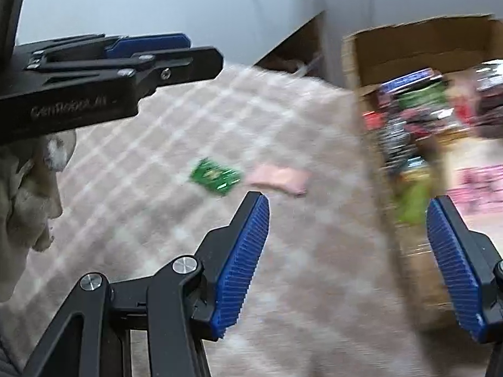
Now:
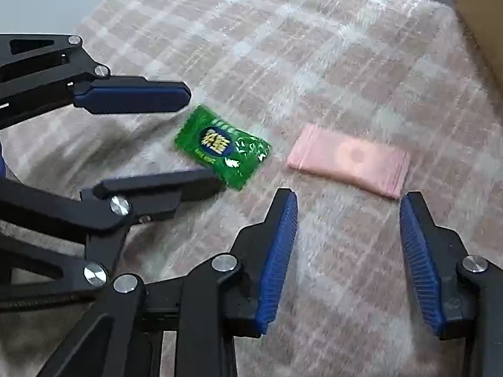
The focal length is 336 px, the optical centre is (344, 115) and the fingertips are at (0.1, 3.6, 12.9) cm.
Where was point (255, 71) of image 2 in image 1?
[236, 137]
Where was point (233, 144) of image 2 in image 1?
[221, 174]
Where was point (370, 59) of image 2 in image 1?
[298, 128]
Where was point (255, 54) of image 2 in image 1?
[236, 128]
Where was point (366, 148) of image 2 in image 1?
[289, 172]
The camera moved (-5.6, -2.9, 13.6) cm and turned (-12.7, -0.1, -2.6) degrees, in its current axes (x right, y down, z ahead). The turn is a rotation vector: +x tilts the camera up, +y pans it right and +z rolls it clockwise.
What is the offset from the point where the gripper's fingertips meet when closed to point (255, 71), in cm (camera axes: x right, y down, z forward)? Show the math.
Same point in image 1: (236, 137)
Lens distortion: too large to triangulate
Depth ~ 17.4 cm
Right of the camera ~ -4.8 cm
Down from the camera ~ -2.3 cm
Offset = (right, down, depth) - fingertips = (-4.8, -2.3, 17.4) - (0.1, 3.6, 12.9) = (-4.9, -5.9, 4.5) cm
Between the fingers? no
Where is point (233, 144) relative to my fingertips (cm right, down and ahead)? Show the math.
Same point in image 1: (221, 174)
Lens distortion: too large to triangulate
Depth ~ 14.5 cm
Right of the camera ~ -5.0 cm
Down from the camera ~ 1.3 cm
Offset = (right, down, depth) - fingertips = (-5.0, 1.3, 14.5) - (0.1, 3.6, 12.9) = (-5.1, -2.3, 1.6) cm
Between the fingers? no
